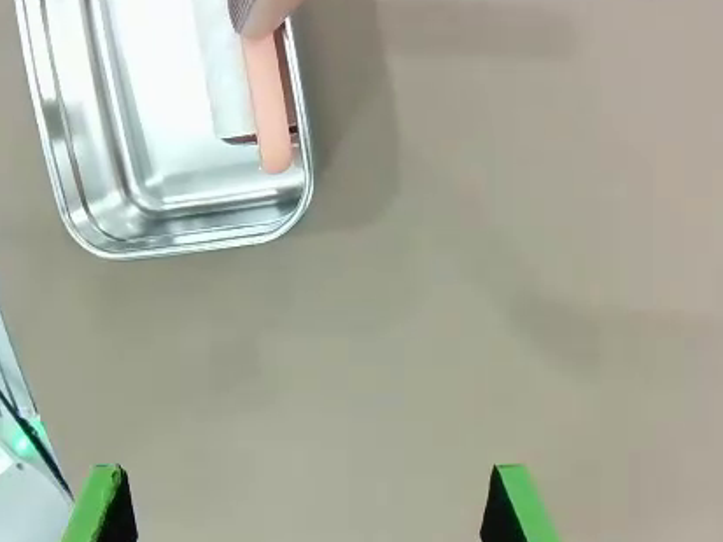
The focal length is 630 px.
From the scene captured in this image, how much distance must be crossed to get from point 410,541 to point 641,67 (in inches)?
12.06

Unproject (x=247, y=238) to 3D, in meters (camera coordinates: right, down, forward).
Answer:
(-0.048, -0.014, 0.267)

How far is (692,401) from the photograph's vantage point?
31.5cm

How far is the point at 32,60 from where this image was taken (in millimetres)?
254

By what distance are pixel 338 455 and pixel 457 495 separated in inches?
3.00

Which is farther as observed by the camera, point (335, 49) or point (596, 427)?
point (596, 427)

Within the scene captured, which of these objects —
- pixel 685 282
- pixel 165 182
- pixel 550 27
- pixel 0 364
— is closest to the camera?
pixel 550 27

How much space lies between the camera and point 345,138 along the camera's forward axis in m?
0.304

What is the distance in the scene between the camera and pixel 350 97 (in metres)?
0.296

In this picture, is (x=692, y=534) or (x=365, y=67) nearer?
(x=365, y=67)

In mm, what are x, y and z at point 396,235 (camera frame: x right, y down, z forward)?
(18, -18, 315)

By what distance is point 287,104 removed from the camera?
256 millimetres

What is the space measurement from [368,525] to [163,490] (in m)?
0.142

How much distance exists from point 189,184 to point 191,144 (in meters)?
0.021

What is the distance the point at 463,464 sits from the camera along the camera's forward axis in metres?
0.352

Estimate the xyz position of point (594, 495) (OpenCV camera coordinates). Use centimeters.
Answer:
(14.1, 13.1, 34.4)

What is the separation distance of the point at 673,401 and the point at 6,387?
61.7 cm

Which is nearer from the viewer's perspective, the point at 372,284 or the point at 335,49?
the point at 335,49

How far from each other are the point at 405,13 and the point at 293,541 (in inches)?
12.92

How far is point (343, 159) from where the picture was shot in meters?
0.307

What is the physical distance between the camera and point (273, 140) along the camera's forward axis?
25.4 cm

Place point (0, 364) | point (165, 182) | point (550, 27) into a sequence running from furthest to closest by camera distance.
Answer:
1. point (0, 364)
2. point (165, 182)
3. point (550, 27)

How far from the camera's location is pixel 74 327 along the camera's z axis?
36.9 centimetres
